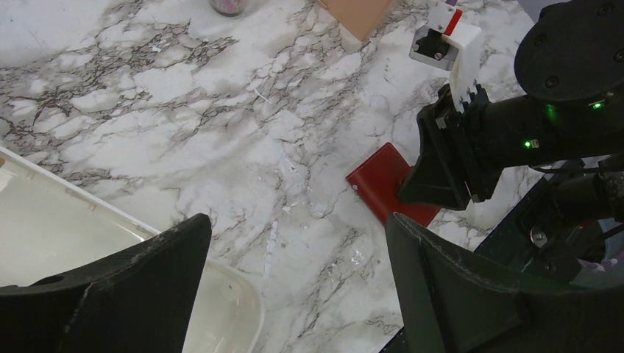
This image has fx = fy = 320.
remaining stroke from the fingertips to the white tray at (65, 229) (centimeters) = 5.9
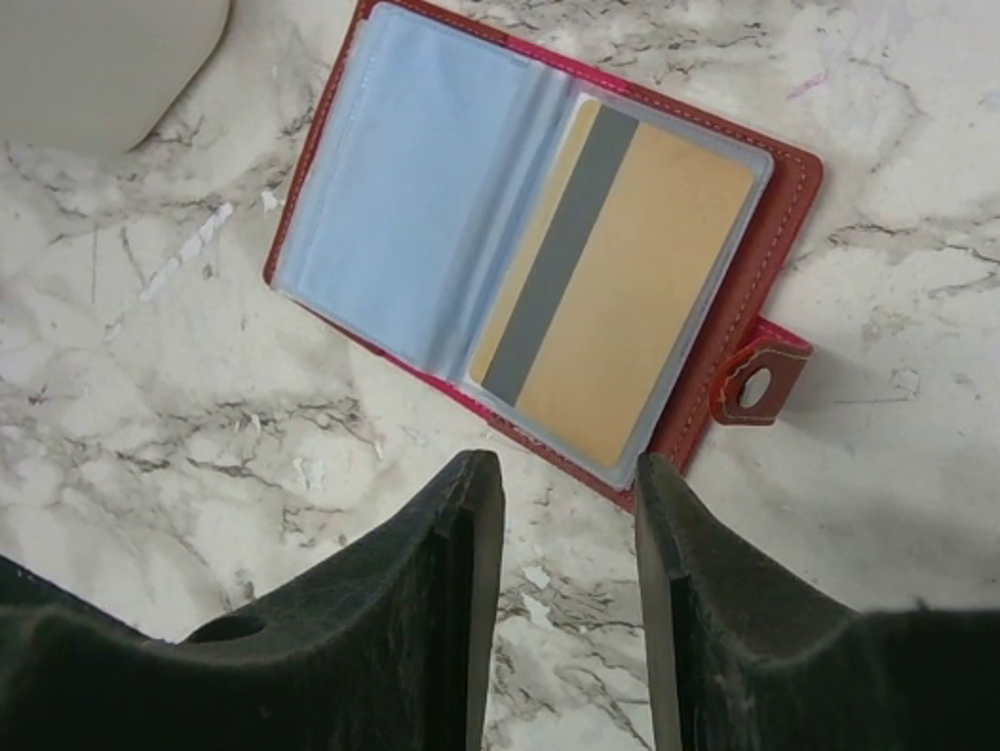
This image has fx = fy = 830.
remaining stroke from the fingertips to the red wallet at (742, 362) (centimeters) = 3.2
